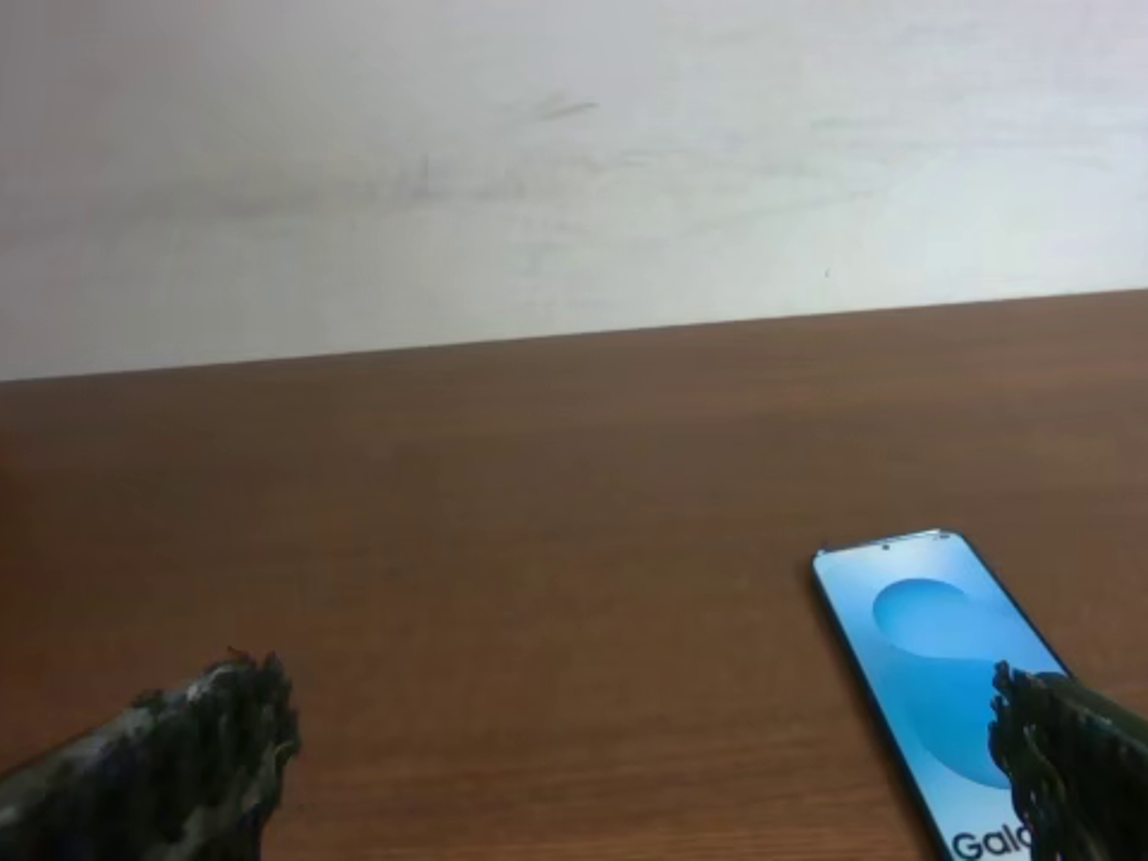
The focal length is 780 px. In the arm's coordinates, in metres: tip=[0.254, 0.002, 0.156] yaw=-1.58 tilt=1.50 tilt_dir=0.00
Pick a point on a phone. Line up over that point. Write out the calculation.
Phone: at (926, 611)
Spot straight below the gripper: below the picture
Offset right in the picture: about 0.097 m
Offset up in the picture: about 0.178 m
Picture right, in the arm's axes = (cos(yaw), sin(yaw)) = (cos(-1.58), sin(-1.58)) = (-0.009, -1.000)
Picture up, in the arm's axes = (-sin(yaw), cos(yaw)) = (1.000, -0.009)
Move = offset right * picture right + offset up * picture up = 0.097 * (-0.009, -1.000) + 0.178 * (1.000, -0.009) = (0.177, -0.099) m
Target = tip + move = (0.254, 0.002) + (0.177, -0.099) = (0.431, -0.097) m
Length of the move = sqrt(0.177^2 + (-0.099)^2) = 0.203 m
Lined up before the move (within 0.02 m)? 0.203 >= 0.02, so no
